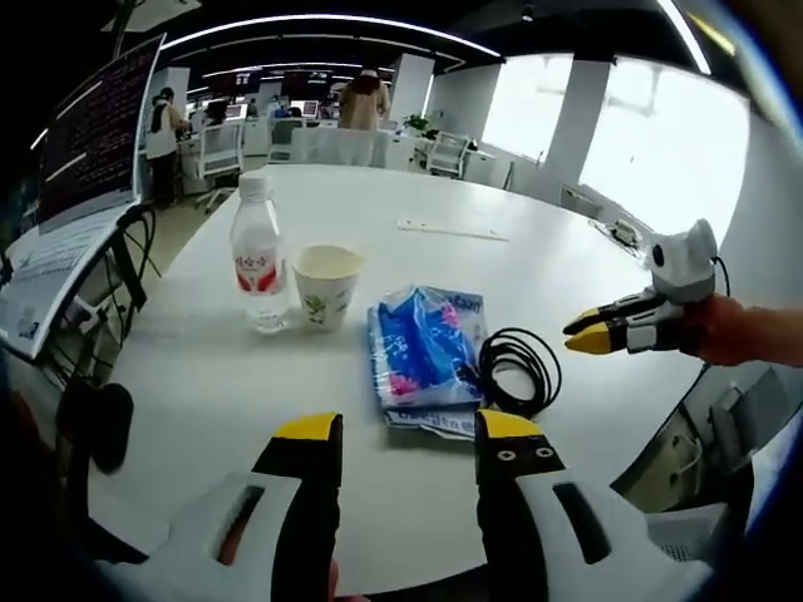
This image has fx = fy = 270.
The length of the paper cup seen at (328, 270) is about 92 mm.
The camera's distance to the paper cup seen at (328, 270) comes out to 291 mm.
